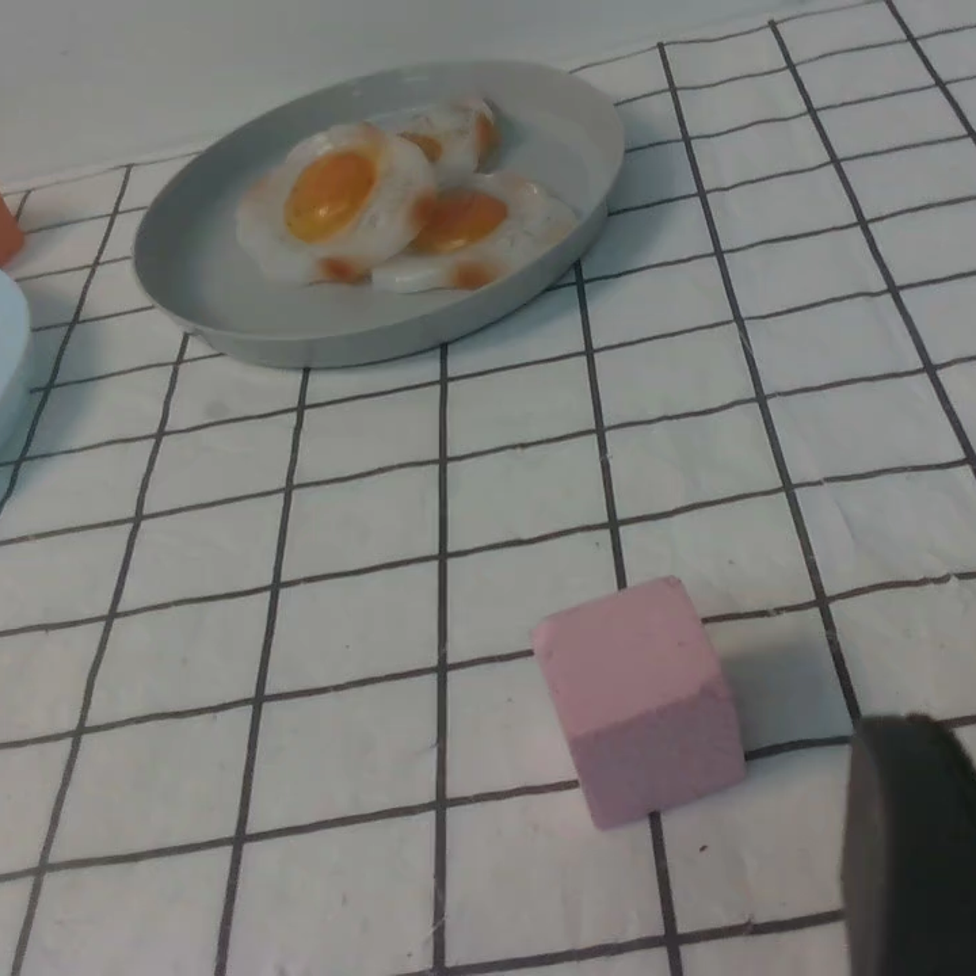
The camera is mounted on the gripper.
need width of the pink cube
About 3.4 cm.

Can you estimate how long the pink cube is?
About 4.7 cm.

